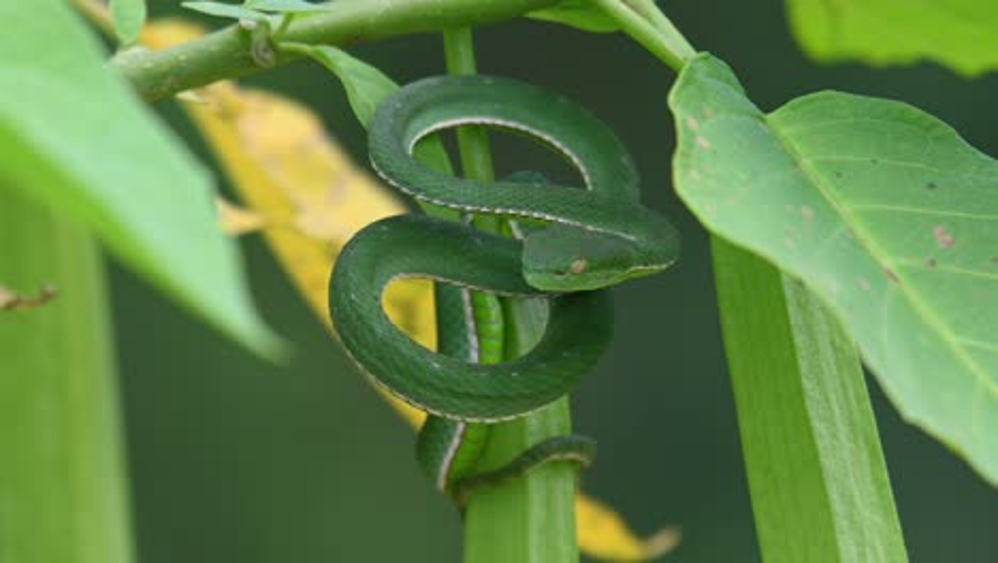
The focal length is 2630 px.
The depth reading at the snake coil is 59 centimeters.
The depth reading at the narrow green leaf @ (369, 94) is 57 centimeters.
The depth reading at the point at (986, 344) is 48 centimeters.
